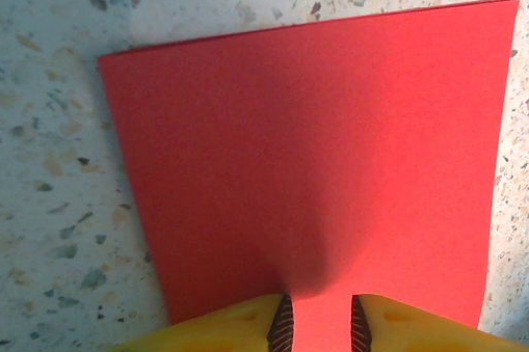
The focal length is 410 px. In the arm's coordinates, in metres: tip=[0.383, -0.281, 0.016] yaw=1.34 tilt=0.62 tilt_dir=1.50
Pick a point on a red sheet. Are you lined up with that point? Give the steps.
Red sheet: pixel (312, 162)
Going straight down, the gripper lands at: (307, 300)
Gap right in the picture ≈ 0.001 m
Gap up in the picture ≈ 0.035 m
Picture right, in the arm's axes = (cos(yaw), sin(yaw)) = (cos(1.34), sin(1.34)) = (0.229, 0.973)
Picture up, in the arm's axes = (-sin(yaw), cos(yaw)) = (-0.973, 0.229)
Move = gap right × picture right + gap up × picture up = 0.001 × (0.229, 0.973) + 0.035 × (-0.973, 0.229) = (-0.034, 0.009) m
New position = tip + move = (0.383, -0.281) + (-0.034, 0.009) = (0.349, -0.272) m
Length of the move = √((-0.034)² + 0.009²) = 0.035 m
Lined up (within 0.02 m)? 0.035 ≥ 0.02, so no
